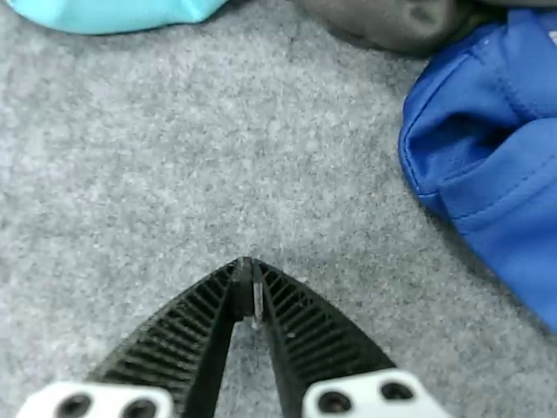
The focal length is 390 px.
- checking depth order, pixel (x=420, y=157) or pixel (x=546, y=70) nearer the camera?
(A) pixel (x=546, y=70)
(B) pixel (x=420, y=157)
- A
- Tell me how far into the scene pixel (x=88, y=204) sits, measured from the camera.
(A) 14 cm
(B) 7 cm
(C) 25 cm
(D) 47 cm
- A
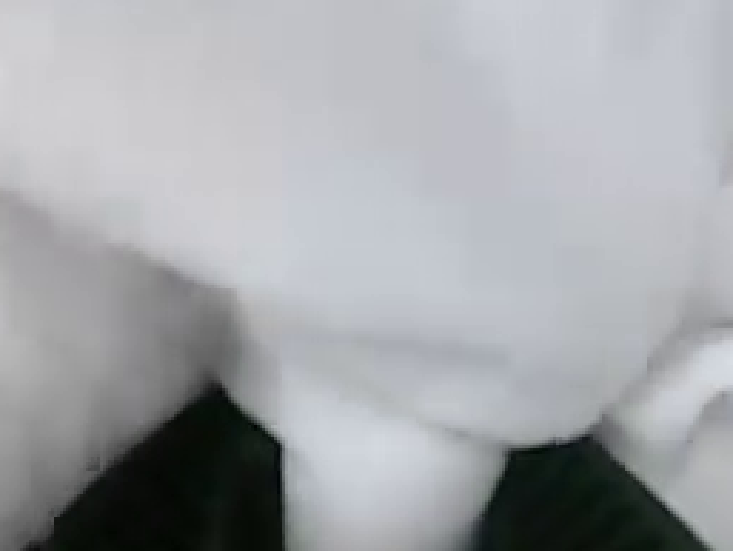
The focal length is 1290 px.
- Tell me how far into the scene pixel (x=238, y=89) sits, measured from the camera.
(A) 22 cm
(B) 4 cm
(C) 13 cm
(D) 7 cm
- C
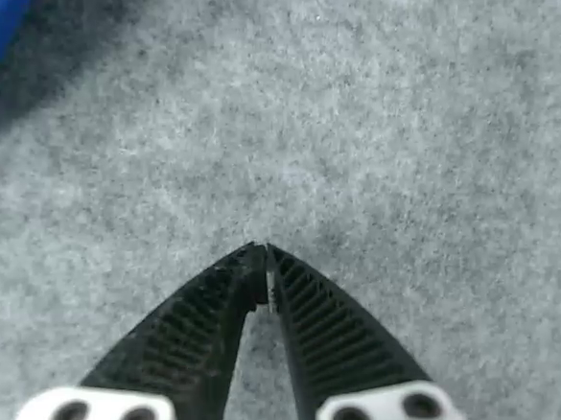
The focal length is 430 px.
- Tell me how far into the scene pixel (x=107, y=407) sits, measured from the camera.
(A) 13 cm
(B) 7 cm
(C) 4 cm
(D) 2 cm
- B
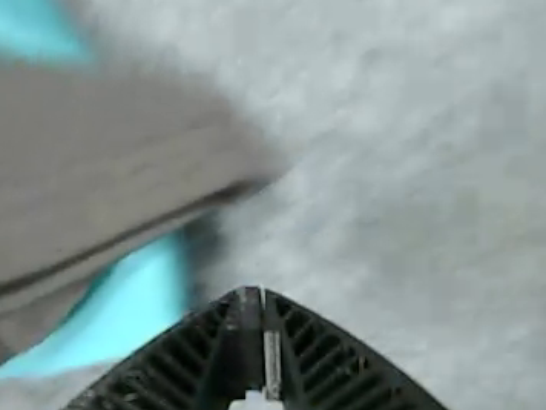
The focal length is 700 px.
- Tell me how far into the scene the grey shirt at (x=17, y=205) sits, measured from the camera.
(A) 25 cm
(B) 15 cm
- B
